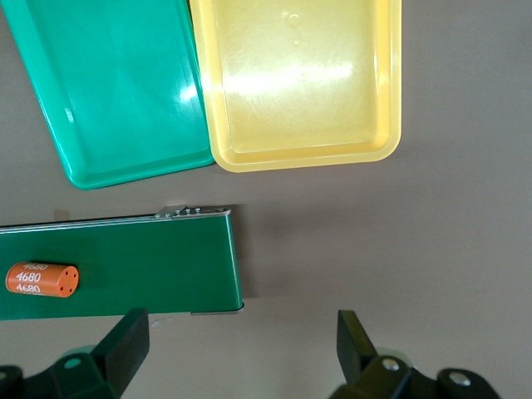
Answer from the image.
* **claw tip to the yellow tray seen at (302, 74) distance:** 37.5 cm
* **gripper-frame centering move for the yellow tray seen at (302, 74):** 6.1 cm right, then 20.2 cm up
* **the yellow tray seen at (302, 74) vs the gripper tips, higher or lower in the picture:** higher
